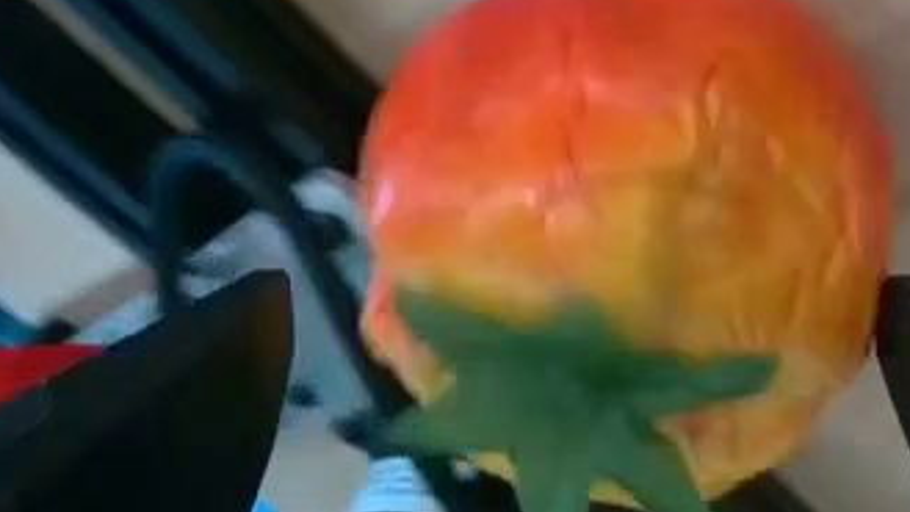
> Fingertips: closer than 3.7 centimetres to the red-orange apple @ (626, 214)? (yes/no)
yes
